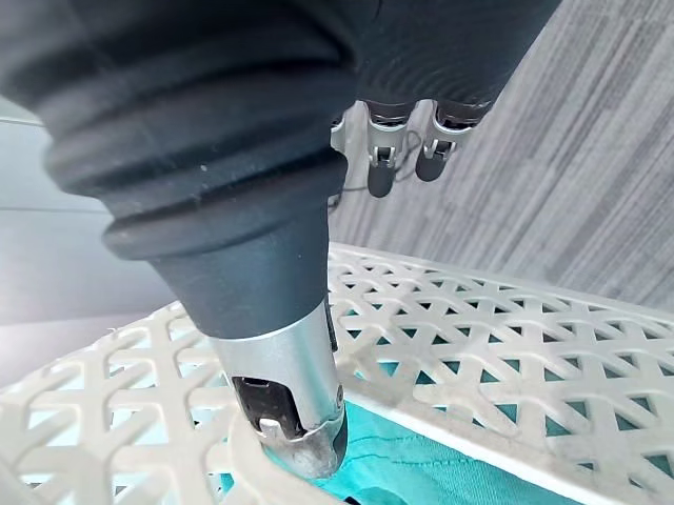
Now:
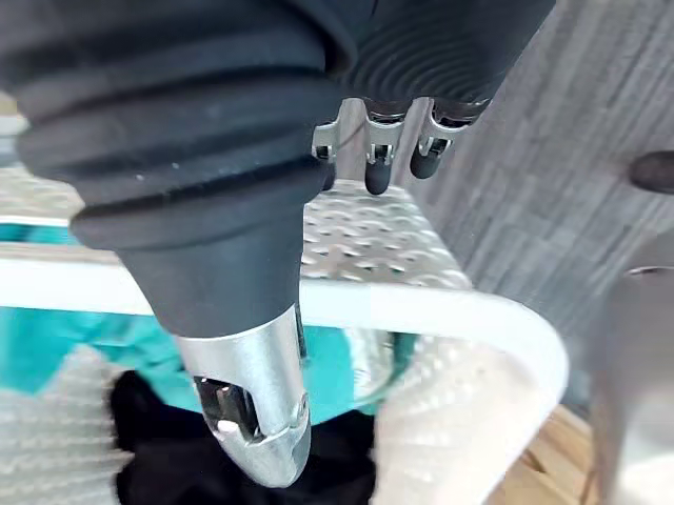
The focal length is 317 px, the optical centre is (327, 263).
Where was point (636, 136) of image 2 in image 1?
out of view
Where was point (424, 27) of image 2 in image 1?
on the gripper
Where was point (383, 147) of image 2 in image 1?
on the gripper
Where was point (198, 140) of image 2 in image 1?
on the gripper
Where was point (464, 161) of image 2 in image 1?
[601, 239]
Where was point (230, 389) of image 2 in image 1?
on the gripper
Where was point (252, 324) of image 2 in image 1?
on the gripper
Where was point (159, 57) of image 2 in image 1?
on the gripper
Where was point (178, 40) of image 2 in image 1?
on the gripper
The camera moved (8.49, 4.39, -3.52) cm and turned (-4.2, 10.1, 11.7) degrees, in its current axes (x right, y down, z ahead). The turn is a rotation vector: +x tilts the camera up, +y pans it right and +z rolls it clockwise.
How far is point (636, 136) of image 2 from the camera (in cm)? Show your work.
Same point in image 1: out of view, so can't triangulate
Depth: about 53.9 cm
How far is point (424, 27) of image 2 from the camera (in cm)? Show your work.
Same point in image 1: it moves with the camera, so can't triangulate
Depth: about 5.6 cm
